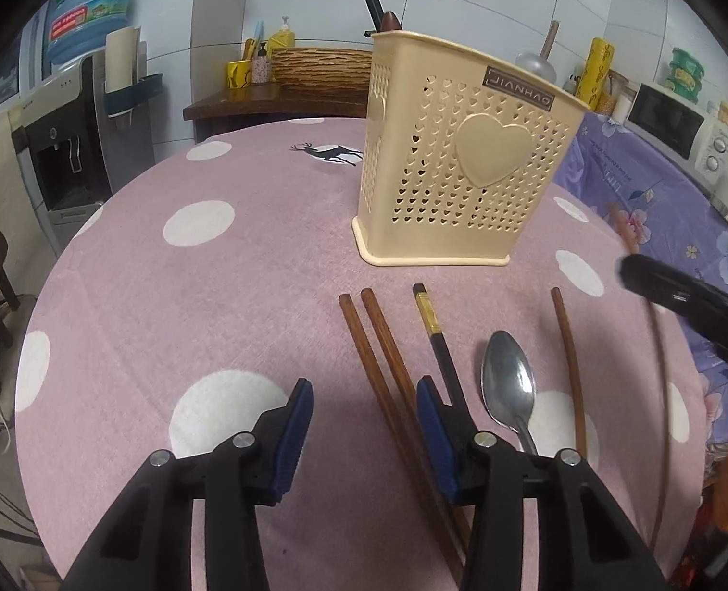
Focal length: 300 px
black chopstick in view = yes
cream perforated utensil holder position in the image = (456, 179)
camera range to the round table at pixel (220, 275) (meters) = 0.19
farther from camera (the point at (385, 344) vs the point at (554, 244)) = point at (554, 244)
